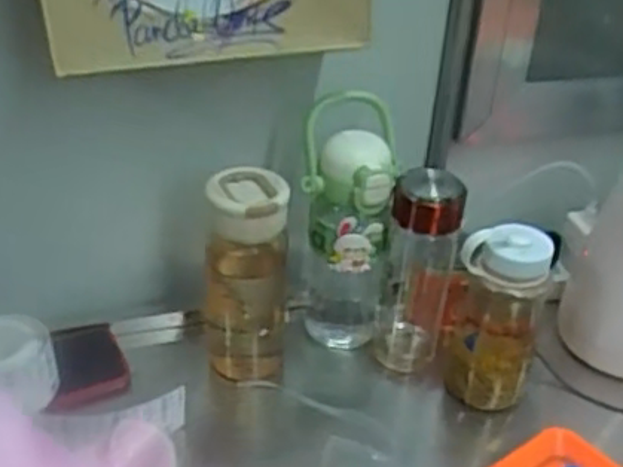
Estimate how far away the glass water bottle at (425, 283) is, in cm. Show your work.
Edge pixels: (434, 167), (400, 374)
Real size ≈ 20.4 cm
Size in the image = sqrt((434 - 400)^2 + (374 - 167)^2) = 210 px
Focal length ≈ 830 px
Distance = focal length * real size / size in the image = 830 * 20.4 / 210 = 80.6 cm
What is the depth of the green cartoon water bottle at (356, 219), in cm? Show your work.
Edge pixels: (349, 90), (349, 350)
Real size ≈ 25.5 cm
Size in the image = 350 - 90 = 260 px
Distance = focal length * real size / size in the image = 830 * 25.5 / 260 = 81.4 cm
